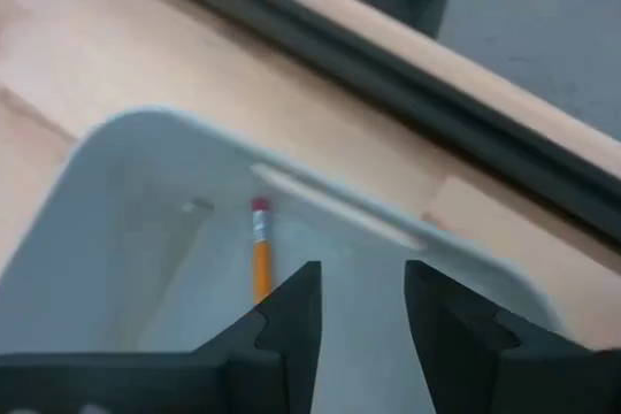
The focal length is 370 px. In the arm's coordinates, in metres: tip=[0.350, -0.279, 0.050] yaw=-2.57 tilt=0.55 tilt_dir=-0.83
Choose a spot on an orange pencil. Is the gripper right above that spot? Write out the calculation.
Orange pencil: pixel (261, 206)
Where the gripper would land: (365, 275)
Offset right in the picture ≈ -0.047 m
Offset up in the picture ≈ 0.031 m
Picture right, in the arm's axes = (cos(yaw), sin(yaw)) = (cos(-2.57), sin(-2.57)) = (-0.841, -0.541)
Picture up, in the arm's axes = (-sin(yaw), cos(yaw)) = (0.541, -0.841)
Move = offset right × picture right + offset up × picture up = -0.047 × (-0.841, -0.541) + 0.031 × (0.541, -0.841) = (0.056, -0.001) m
Target = tip + move = (0.350, -0.279) + (0.056, -0.001) = (0.406, -0.280) m
Length of the move = √(0.056² + (-0.001)²) = 0.056 m
Lined up (within 0.02 m)? 0.056 ≥ 0.02, so no
